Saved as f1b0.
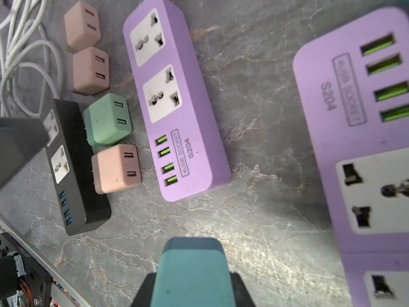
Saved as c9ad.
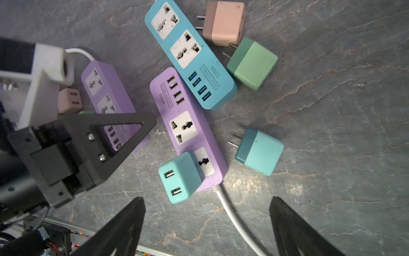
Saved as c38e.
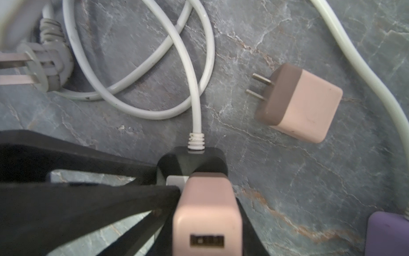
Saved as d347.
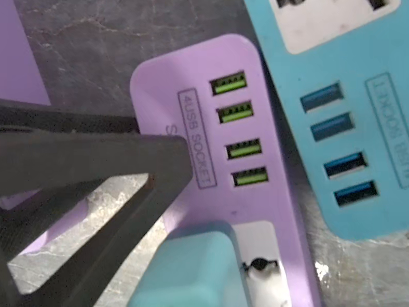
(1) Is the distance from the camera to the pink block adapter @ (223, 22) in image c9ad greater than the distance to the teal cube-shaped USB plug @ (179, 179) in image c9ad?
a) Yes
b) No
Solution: a
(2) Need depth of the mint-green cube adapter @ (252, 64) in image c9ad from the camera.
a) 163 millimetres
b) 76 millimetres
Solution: a
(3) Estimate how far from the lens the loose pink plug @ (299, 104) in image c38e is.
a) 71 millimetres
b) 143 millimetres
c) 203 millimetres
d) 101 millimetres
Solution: d
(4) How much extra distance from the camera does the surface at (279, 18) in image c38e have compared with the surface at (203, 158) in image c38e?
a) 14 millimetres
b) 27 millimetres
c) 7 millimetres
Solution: b
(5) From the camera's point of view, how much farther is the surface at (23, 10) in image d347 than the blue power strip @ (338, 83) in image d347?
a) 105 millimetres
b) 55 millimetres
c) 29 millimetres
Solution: b
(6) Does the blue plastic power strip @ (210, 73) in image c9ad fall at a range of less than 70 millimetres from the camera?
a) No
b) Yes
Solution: a
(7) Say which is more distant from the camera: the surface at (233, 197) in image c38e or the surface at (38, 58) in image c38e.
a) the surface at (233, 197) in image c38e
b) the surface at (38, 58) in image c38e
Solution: b
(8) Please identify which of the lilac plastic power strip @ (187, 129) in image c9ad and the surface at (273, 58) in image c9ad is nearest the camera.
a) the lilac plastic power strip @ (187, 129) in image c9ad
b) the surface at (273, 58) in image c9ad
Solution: b
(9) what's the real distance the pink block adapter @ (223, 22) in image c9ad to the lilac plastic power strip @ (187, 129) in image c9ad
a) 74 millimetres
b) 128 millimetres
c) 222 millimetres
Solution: b
